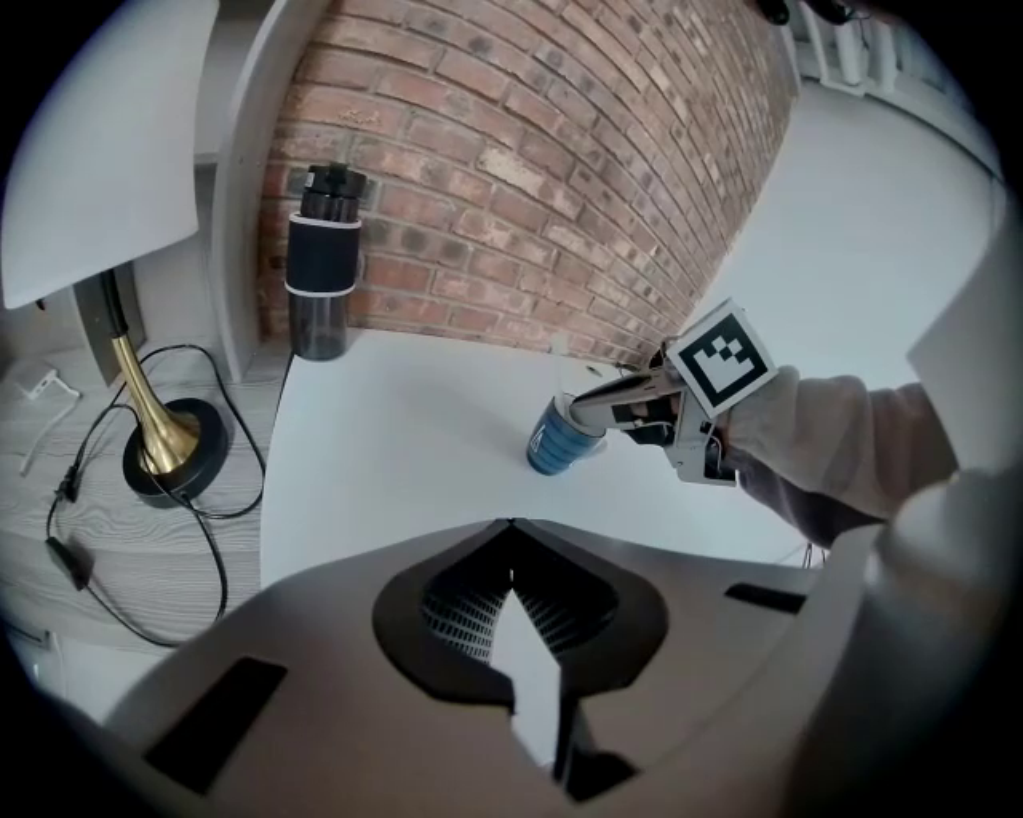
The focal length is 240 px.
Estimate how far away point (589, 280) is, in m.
0.561
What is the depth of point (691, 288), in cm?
78.9
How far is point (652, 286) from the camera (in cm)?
68.3
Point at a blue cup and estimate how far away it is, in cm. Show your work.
Pixel: (560, 444)
Endpoints: (534, 427), (579, 458)
Size in the image = sqrt((579 - 534)^2 + (458 - 427)^2) = 55 px
Actual size: about 6.5 cm
Depth = focal length * actual size / size in the image = 240 * 6.5 / 55 = 28.4 cm
